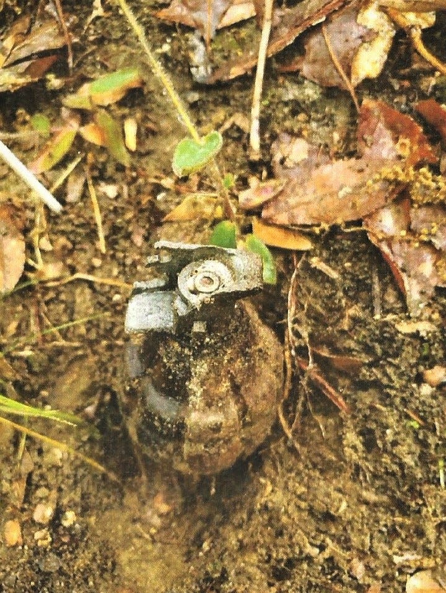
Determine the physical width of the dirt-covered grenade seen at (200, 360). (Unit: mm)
Approximately 57 mm.

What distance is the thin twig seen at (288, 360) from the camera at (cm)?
That's 36.1 cm.

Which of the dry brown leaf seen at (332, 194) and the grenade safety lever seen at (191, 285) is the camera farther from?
I think the dry brown leaf.

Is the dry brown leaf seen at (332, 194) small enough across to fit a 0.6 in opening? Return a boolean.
False

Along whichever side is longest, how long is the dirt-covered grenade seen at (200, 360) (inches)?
3.4 in, roughly.

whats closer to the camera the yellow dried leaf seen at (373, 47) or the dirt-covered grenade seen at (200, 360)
It looks like the dirt-covered grenade is nearer.

